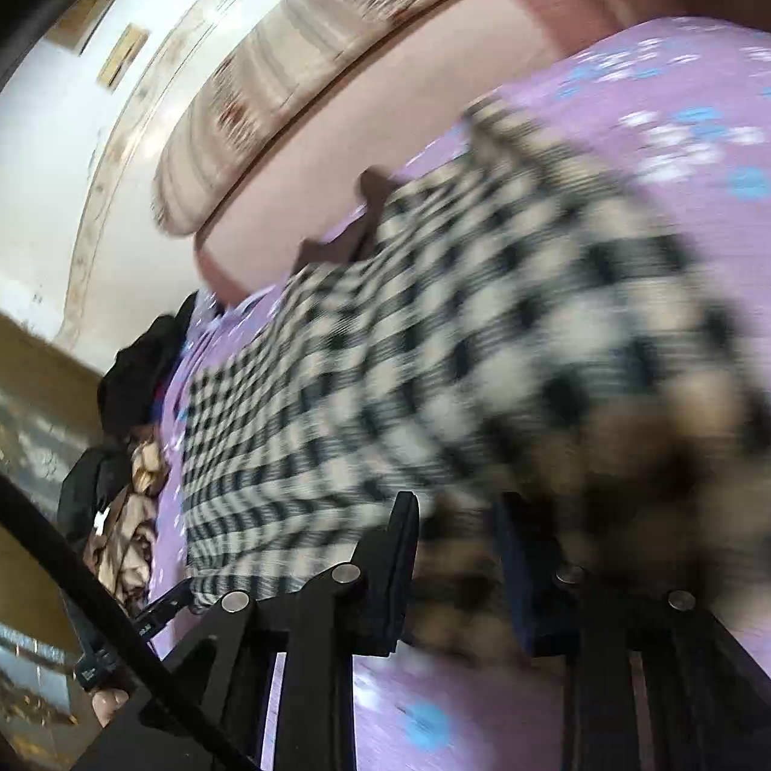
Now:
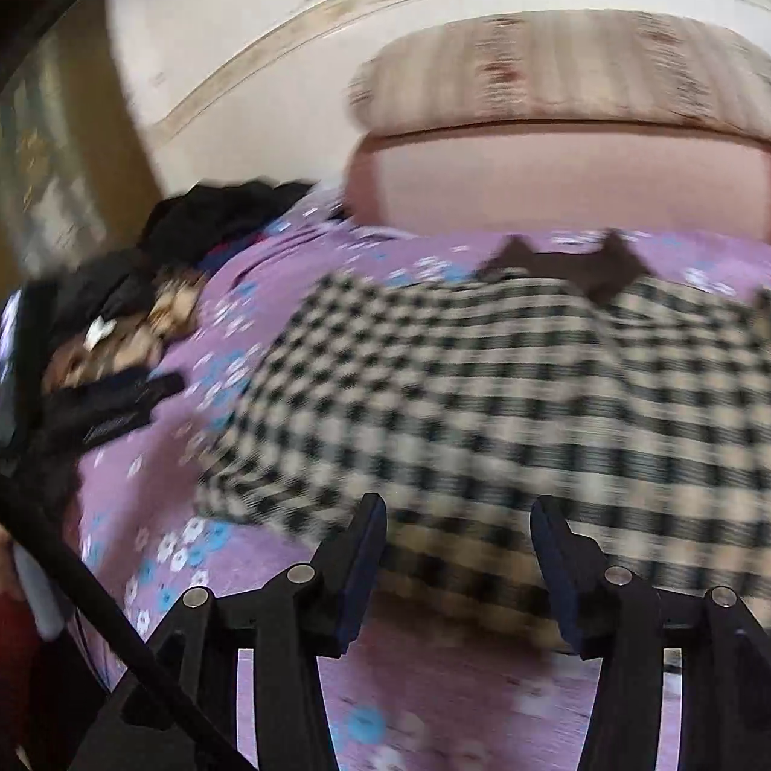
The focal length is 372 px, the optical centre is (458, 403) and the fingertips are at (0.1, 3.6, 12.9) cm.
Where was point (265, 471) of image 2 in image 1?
[215, 562]
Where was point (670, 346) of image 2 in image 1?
[395, 254]
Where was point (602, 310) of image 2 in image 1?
[358, 262]
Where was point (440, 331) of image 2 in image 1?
[253, 379]
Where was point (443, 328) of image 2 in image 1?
[254, 375]
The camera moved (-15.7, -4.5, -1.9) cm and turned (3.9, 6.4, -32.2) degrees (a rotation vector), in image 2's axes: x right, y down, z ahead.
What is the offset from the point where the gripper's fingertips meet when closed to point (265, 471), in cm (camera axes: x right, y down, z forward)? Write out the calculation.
In image 1: (215, 562)
Lens distortion: too large to triangulate
Estimated depth ≈ 22.8 cm
Right of the camera ≈ -13.3 cm
Down from the camera ≈ 4.7 cm
Offset = (right, down, depth) - fingertips = (-13.3, 4.7, 22.8) - (0.1, 3.6, 12.9) = (-13.4, 1.1, 9.9) cm
Would the fingertips close on that exact spot? no
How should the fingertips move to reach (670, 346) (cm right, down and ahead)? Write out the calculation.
In image 1: (395, 254)
Lens distortion: too large to triangulate
Estimated depth ≈ 23.3 cm
Right of the camera ≈ 15.2 cm
Down from the camera ≈ -4.1 cm
Offset = (right, down, depth) - fingertips = (15.2, -4.1, 23.3) - (0.1, 3.6, 12.9) = (15.1, -7.7, 10.4) cm
Would the fingertips close on that exact spot? no
